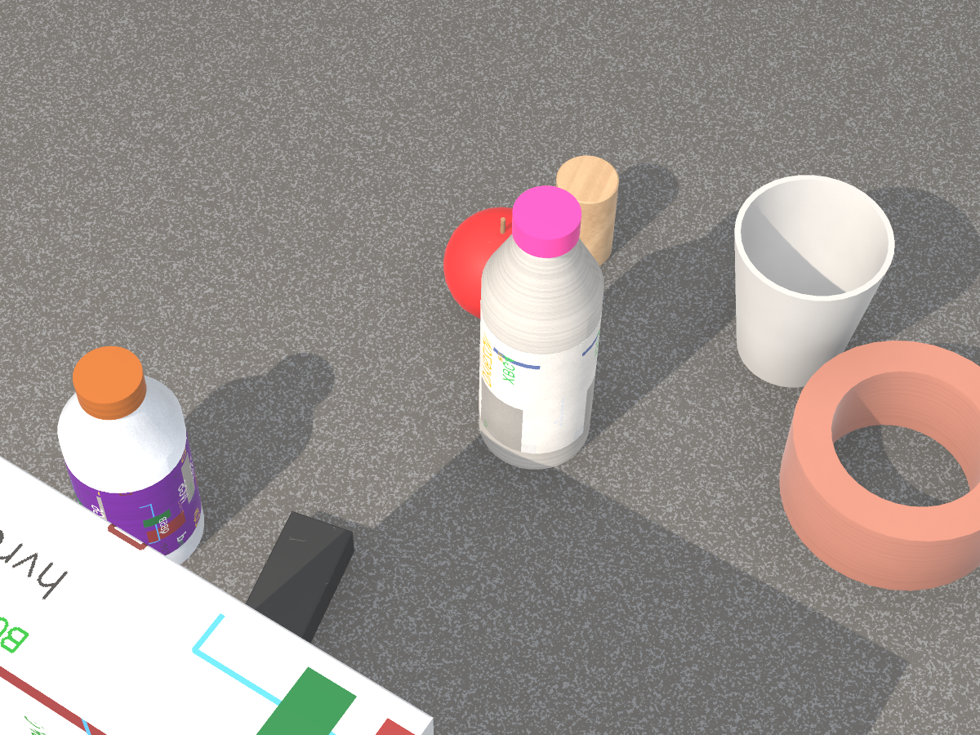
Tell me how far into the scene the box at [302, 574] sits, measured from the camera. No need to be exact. Depth: 927 mm.
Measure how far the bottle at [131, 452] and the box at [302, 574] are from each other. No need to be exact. Estimated: 108 mm.
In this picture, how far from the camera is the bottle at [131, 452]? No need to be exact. I'd estimate 870 mm.
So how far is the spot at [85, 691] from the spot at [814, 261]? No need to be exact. It's about 530 mm.
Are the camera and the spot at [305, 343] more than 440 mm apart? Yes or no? Yes.
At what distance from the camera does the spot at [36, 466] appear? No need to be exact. It's 983 mm away.
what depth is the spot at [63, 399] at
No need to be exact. Looks like 1005 mm.
